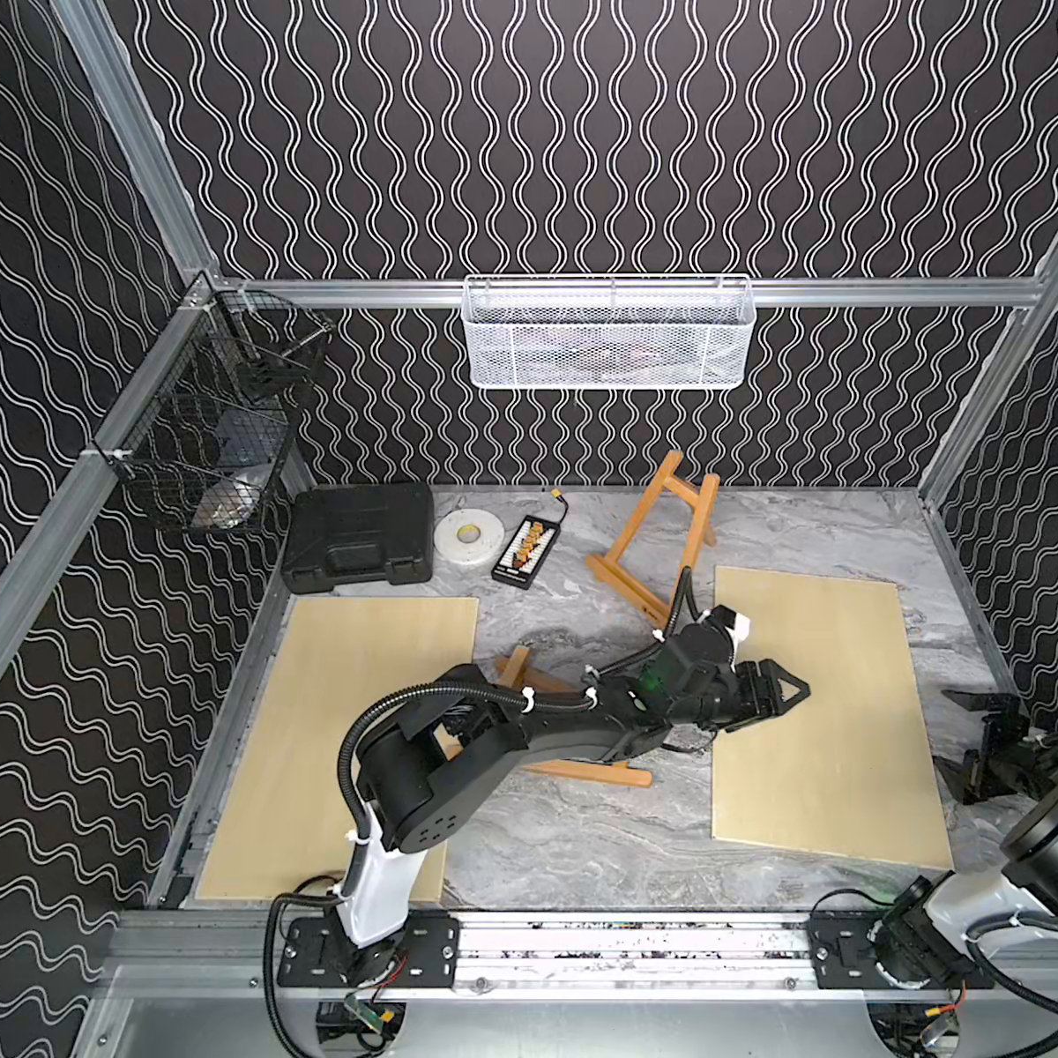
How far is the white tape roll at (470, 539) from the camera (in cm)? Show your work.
Endpoints: (434, 539), (505, 539)
True size ≈ 12.5 cm
Size in pixels = 505 − 434 = 71 px
Focal length ≈ 660 px
Distance = focal length × true size / size in pixels = 660 × 12.5 / 71 = 116.2 cm
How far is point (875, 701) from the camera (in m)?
0.964
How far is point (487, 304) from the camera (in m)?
0.942
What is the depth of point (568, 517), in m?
1.184
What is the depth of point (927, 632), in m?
1.040
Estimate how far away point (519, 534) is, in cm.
114.1
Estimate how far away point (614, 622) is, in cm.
105.8
